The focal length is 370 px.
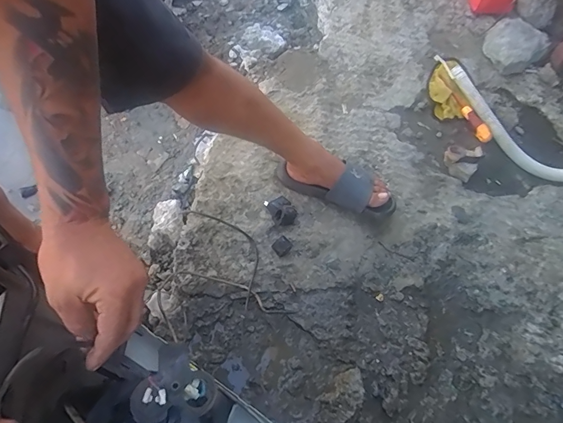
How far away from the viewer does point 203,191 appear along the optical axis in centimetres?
79.8

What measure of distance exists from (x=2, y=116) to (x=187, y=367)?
1194 millimetres

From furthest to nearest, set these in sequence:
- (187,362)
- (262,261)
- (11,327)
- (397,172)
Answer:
(397,172), (262,261), (187,362), (11,327)

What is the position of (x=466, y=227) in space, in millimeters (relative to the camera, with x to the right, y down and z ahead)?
(423, 37, 835)

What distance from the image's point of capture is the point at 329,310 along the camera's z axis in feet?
2.36

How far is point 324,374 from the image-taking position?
0.68 m

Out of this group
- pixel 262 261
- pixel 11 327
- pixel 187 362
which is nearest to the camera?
pixel 11 327

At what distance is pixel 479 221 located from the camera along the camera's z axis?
0.84 m

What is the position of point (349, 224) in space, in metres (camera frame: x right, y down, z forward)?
(0.149, 0.030, 0.801)

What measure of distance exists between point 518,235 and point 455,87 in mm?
435

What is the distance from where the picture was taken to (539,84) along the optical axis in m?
1.03

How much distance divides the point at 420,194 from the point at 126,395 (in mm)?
717

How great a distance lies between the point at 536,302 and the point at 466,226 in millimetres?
209

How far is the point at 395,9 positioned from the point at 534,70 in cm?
43.9

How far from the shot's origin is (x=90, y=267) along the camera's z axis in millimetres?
322

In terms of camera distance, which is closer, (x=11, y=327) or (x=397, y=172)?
(x=11, y=327)

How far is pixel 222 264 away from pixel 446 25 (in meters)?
1.01

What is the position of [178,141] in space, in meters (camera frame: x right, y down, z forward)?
(-0.297, -0.203, 1.057)

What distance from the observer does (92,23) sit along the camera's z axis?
32.0 centimetres

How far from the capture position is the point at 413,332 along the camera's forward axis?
2.405 feet

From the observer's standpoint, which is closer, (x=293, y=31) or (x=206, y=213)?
(x=206, y=213)

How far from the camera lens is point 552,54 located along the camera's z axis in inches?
40.60
